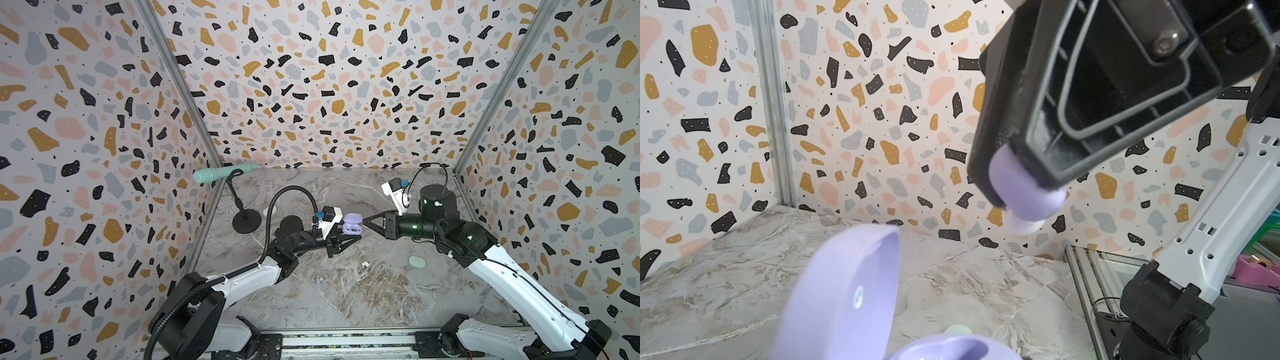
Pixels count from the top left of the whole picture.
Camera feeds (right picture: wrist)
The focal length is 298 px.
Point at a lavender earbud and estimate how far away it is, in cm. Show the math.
Position in the image: (1026, 198)
Opposite edges: (988, 171), (1050, 216)
Size in pixels = √((1050 − 988)² + (216 − 171)²) = 77 px
Actual size ≈ 1.9 cm
Depth = focal length × actual size ÷ size in pixels = 298 × 1.9 ÷ 77 = 7.4 cm
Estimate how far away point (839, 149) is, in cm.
73.9
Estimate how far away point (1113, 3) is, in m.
0.094
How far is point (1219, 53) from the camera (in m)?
0.095
